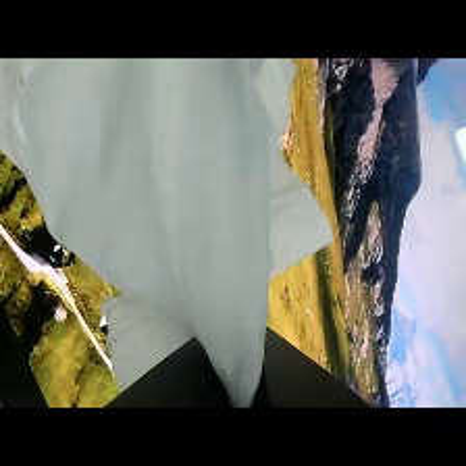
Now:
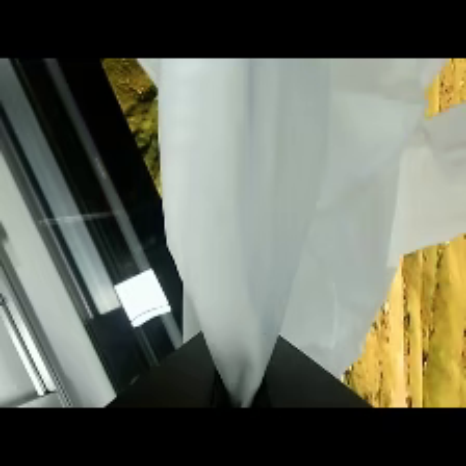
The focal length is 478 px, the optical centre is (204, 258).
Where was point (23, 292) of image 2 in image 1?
out of view
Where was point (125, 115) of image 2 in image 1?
out of view
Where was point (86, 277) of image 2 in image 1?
out of view
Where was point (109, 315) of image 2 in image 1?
out of view
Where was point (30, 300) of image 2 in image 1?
out of view
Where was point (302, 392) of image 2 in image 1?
on the gripper
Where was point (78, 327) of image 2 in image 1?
out of view
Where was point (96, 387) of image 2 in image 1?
out of view
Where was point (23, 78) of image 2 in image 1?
out of view
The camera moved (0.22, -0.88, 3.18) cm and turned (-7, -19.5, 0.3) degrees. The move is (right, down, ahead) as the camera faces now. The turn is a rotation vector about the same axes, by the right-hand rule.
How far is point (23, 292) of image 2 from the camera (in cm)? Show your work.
Match in image 1: out of view, so can't triangulate
Depth by eye ≈ 49.4 cm
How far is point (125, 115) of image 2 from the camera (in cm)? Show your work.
Match in image 1: out of view, so can't triangulate
Depth by eye ≈ 48.1 cm
